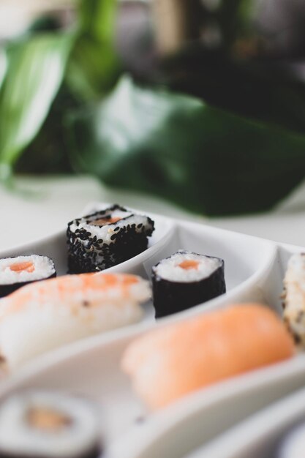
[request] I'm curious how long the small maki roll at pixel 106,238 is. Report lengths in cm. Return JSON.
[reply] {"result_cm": 3.9}
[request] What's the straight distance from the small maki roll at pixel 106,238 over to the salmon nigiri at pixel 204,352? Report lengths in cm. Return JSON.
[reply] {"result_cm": 11.9}
